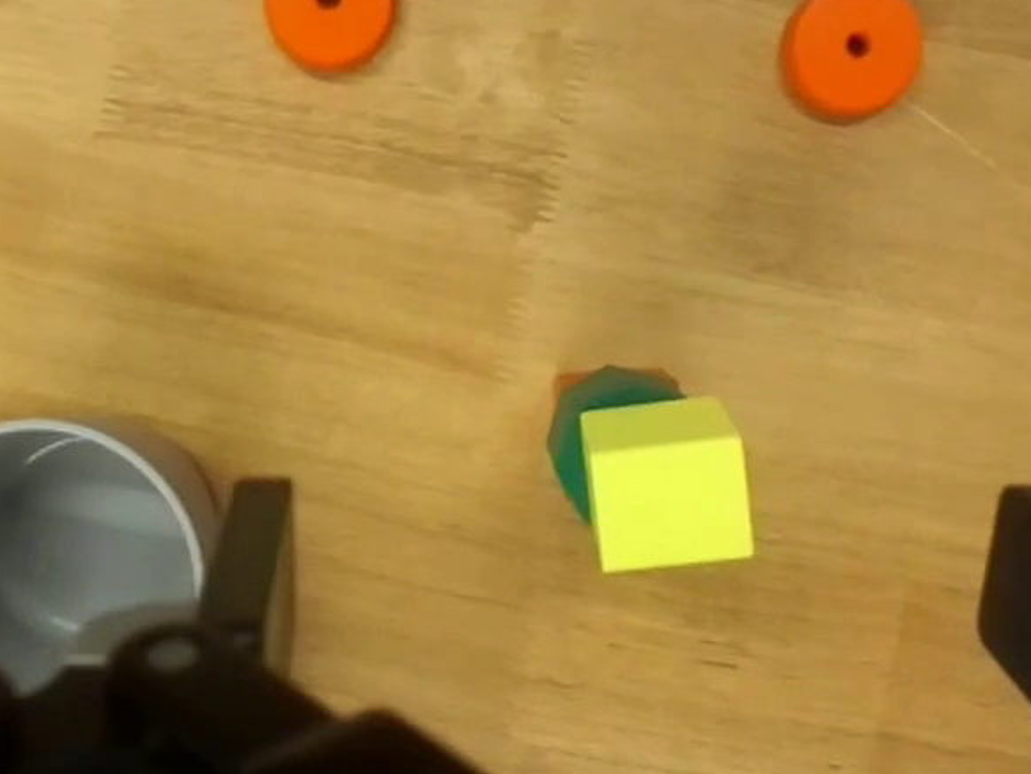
[request] A bar sliding in from the left side of the image would reach which one last, the cup or the yellow block at (668, 496)?
[reply] the yellow block
[request] Which side of the yellow block at (668, 496), right or left from the camera's view, is farther from the cup for a hand to reach in?
[reply] right
